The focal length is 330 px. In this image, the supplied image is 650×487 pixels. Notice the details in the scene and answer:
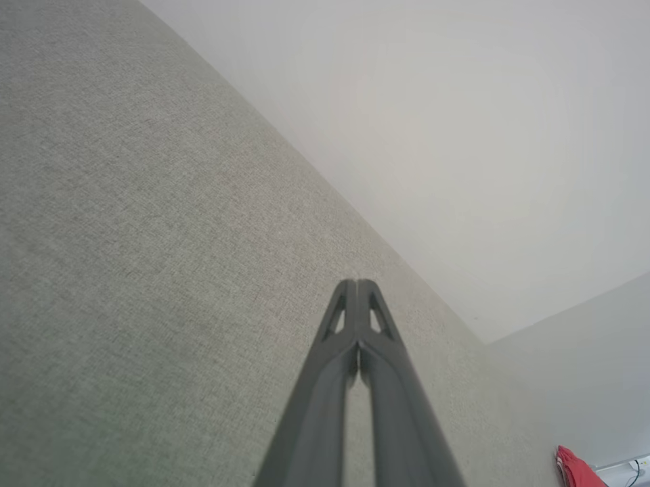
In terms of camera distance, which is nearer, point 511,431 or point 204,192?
point 204,192

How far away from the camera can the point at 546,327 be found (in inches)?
30.19

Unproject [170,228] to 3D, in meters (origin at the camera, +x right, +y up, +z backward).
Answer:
(-0.093, 0.009, -0.211)

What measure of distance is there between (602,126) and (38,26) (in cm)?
71.8

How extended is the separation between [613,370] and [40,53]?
4.081 feet

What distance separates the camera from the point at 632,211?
22.14 inches

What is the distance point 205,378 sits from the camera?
177 millimetres

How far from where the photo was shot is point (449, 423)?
0.30 metres

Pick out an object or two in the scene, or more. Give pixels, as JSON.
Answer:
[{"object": "garment", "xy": [576, 470]}]

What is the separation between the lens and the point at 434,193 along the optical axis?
2.025 ft

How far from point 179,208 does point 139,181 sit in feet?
0.09

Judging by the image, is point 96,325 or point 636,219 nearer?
point 96,325

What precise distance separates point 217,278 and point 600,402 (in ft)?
4.02

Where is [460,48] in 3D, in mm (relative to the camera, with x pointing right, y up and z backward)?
(206, 300, -471)

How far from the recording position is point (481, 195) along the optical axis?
0.60 meters

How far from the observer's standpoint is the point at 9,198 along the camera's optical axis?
0.528 ft

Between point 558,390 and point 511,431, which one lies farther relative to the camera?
point 558,390

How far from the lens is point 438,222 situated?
654 millimetres
